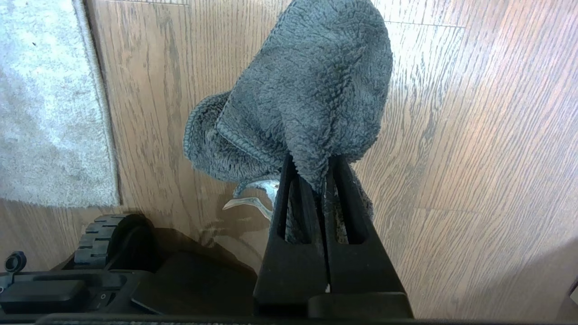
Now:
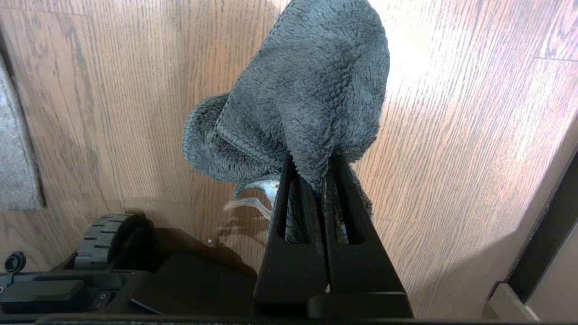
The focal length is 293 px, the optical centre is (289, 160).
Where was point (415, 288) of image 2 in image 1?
[493, 281]
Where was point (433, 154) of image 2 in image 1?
[528, 143]
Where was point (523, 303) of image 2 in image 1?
out of view
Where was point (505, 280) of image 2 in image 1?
out of view
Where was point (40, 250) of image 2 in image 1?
hidden
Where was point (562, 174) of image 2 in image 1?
out of view
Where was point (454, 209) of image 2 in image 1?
[543, 200]
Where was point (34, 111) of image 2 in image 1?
[120, 105]
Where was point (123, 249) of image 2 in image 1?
on the gripper
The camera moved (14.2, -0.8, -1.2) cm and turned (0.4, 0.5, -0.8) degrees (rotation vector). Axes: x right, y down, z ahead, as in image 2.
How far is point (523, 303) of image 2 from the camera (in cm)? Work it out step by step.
In image 1: out of view, so can't triangulate
Depth ≈ 51.7 cm
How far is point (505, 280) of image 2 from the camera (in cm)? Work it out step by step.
In image 1: out of view, so can't triangulate
Depth ≈ 56.3 cm
